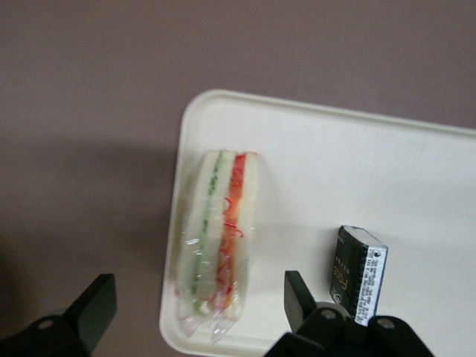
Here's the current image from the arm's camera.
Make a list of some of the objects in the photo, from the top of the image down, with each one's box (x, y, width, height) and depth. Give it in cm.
white tray: [160, 91, 316, 266], 28.1 cm
wrapped sandwich: [177, 150, 80, 191], 21.3 cm
small black box: [330, 225, 58, 101], 23.2 cm

